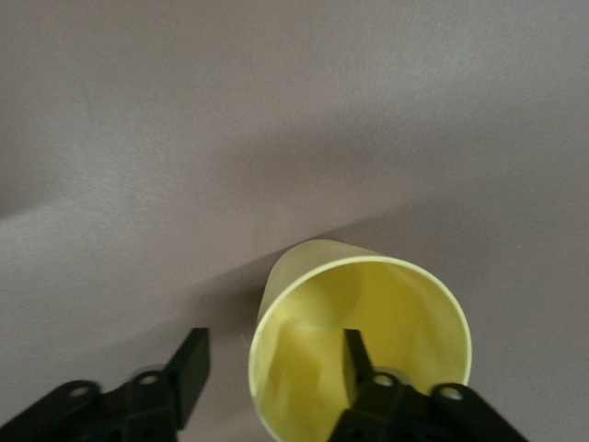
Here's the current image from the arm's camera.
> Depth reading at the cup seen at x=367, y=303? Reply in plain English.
Seen from the camera, the cup seen at x=367, y=303 lies at a depth of 7.3 inches.
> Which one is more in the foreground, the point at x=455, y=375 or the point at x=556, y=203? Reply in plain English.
Out of the point at x=455, y=375 and the point at x=556, y=203, closest to the camera is the point at x=455, y=375.
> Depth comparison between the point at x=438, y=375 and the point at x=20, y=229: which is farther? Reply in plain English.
Between the point at x=438, y=375 and the point at x=20, y=229, the one lying at greater depth is the point at x=20, y=229.
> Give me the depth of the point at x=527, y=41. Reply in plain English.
From the viewpoint of this photo, the point at x=527, y=41 is 7.6 inches away.
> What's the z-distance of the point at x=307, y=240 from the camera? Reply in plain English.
The point at x=307, y=240 has a depth from the camera of 7.6 inches.
